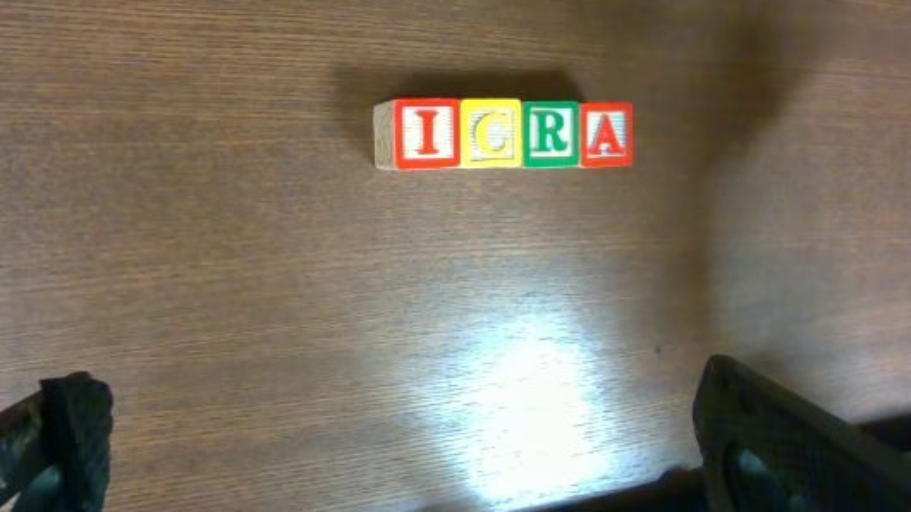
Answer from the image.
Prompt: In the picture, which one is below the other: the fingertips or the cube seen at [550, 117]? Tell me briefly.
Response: The fingertips appear below the cube seen at [550, 117] in the picture.

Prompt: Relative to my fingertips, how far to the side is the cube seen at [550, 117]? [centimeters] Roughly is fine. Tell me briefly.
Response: Best guess: 8cm to the right.

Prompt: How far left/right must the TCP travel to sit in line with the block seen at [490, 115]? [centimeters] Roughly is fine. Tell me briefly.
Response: 5cm to the right or so.

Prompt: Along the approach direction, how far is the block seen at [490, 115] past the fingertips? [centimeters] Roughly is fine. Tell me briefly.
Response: Roughly 17cm ahead of the tips.

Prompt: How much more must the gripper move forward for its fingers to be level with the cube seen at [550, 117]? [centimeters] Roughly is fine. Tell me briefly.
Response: 18cm more.

